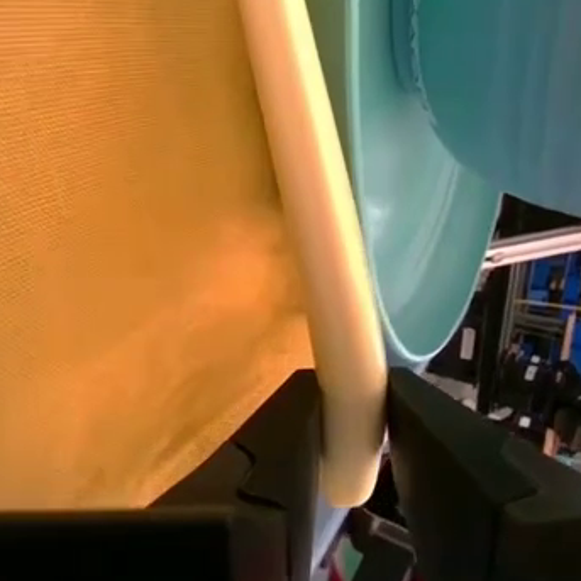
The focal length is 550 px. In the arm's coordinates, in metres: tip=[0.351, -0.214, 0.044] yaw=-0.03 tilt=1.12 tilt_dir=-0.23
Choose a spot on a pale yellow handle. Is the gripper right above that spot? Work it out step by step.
Pale yellow handle: pixel (300, 124)
Spot straight below the gripper: (179, 334)
Offset right in the image ≈ 0.007 m
Offset up in the image ≈ 0.049 m
Image right, in the arm's axes = (cos(yaw), sin(yaw)) = (cos(-0.03), sin(-0.03)) = (1.000, -0.030)
Image up, in the arm's axes = (-sin(yaw), cos(yaw)) = (0.030, 1.000)
Move = offset right × image right + offset up × image up = 0.007 × (1.000, -0.030) + 0.049 × (0.030, 1.000) = (0.008, 0.049) m
Goal = tip + move = (0.351, -0.214) + (0.008, 0.049) = (0.359, -0.165) m
Length of the move = √(0.008² + 0.049²) = 0.050 m
Lined up (within 0.02 m)? 0.050 ≥ 0.02, so no
